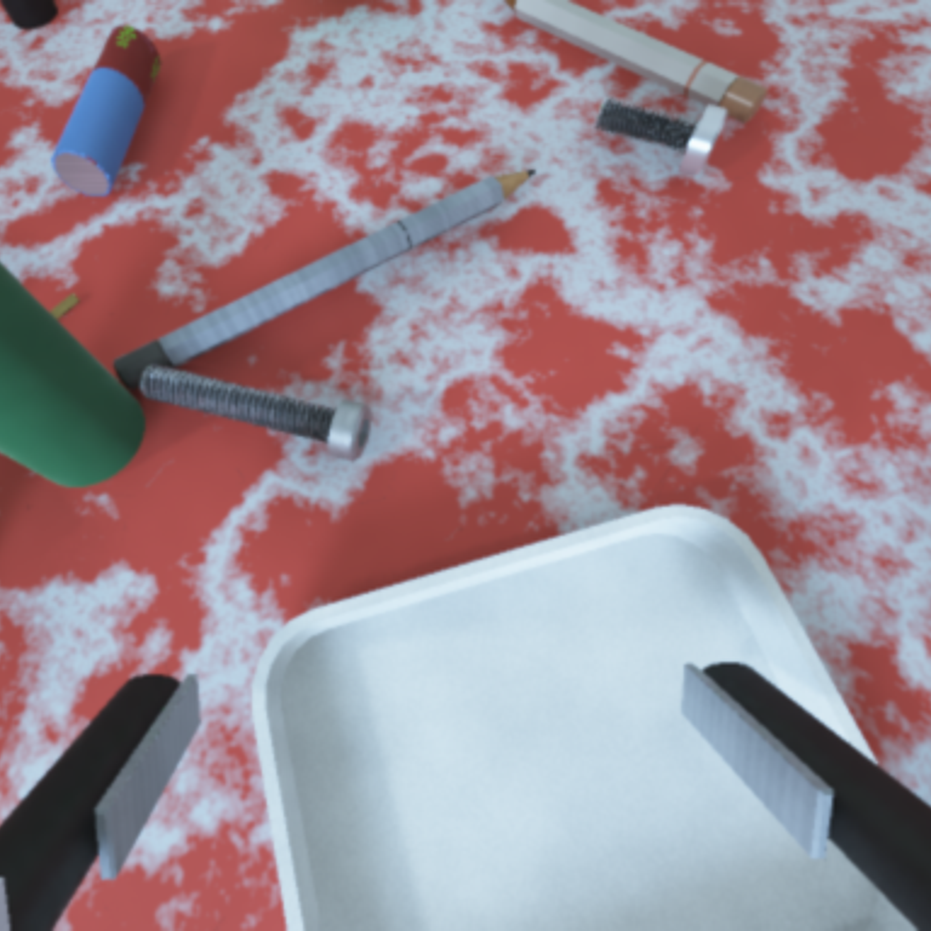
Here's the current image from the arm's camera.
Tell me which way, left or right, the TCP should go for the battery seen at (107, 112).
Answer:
left
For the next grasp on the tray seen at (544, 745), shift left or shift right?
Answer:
right
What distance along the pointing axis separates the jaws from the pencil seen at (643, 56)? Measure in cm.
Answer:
11.5 cm
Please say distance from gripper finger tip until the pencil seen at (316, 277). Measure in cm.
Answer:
12.0 cm
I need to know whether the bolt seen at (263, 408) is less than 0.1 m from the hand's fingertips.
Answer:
yes
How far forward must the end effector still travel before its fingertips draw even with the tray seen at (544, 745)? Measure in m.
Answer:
0.010 m
